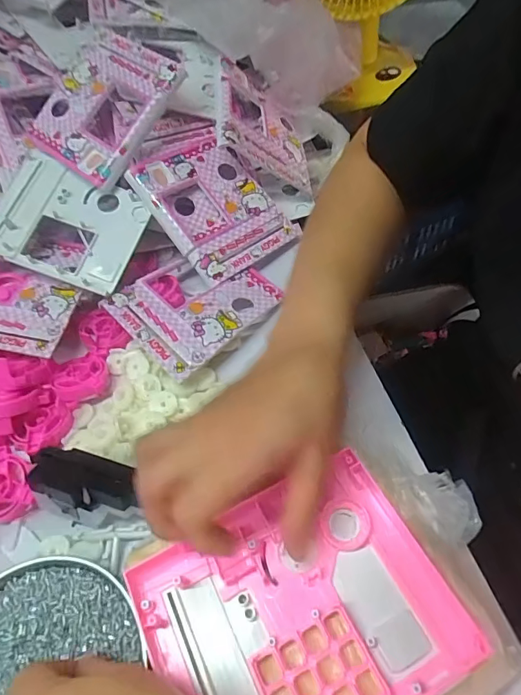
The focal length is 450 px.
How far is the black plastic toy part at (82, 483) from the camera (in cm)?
32.3
